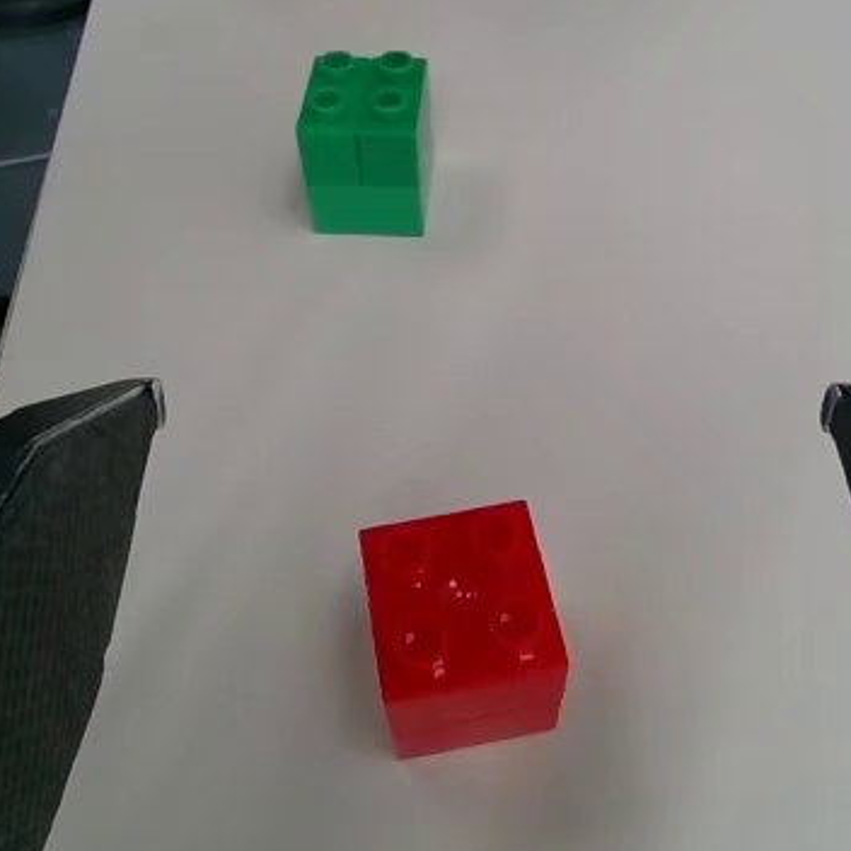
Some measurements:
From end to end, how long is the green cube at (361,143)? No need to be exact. roughly 5 centimetres
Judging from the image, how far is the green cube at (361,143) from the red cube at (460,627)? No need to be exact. roughly 12 centimetres
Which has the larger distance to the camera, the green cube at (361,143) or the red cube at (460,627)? the green cube
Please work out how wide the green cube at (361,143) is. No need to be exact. roughly 3 centimetres
